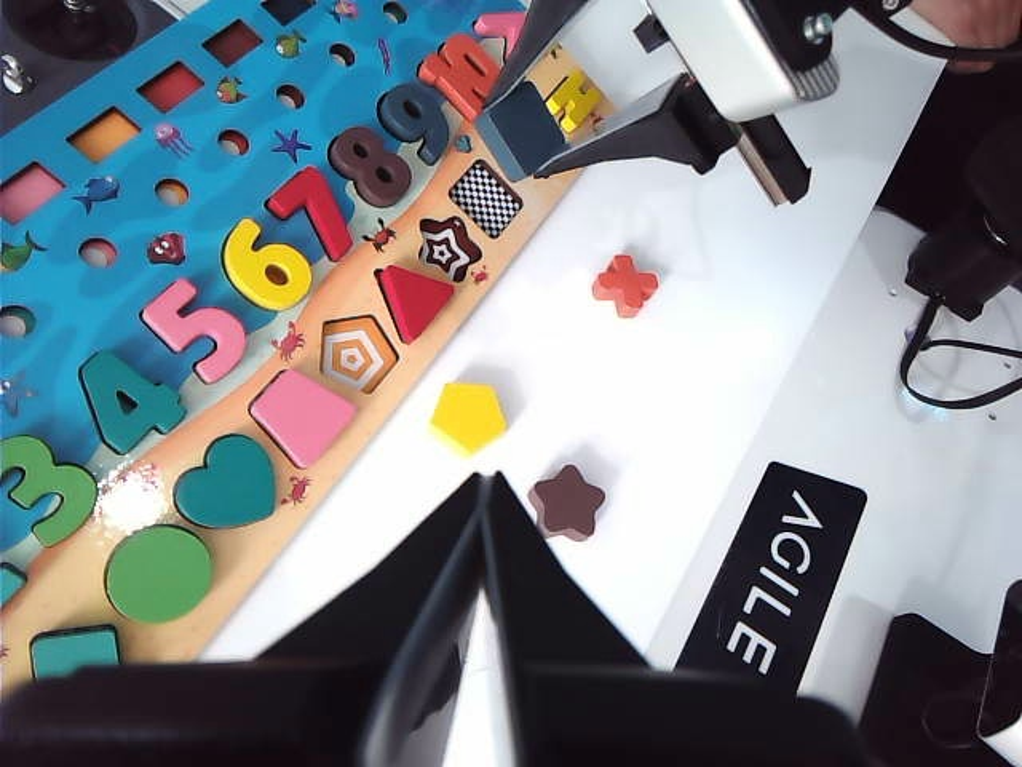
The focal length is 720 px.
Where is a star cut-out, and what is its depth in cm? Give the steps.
Pixel: (566, 502)
Edge pixels: (543, 482), (594, 532)
Size in pixels = sqrt((594 - 543)**2 + (532 - 482)**2) = 71 px
True size ~ 3.8 cm
Depth = focal length * true size / size in pixels = 720 * 3.8 / 71 = 38.5 cm
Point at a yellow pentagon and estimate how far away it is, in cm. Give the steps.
Pixel: (467, 419)
Edge pixels: (431, 419), (503, 419)
Size in pixels = 503 - 431 = 72 px
True size ~ 4.0 cm
Depth = focal length * true size / size in pixels = 720 * 4.0 / 72 = 40.0 cm
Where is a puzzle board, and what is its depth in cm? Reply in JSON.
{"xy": [217, 318], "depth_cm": 34.9}
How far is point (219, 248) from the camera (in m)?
0.363
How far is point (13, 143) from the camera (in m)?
0.332
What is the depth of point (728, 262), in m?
0.512
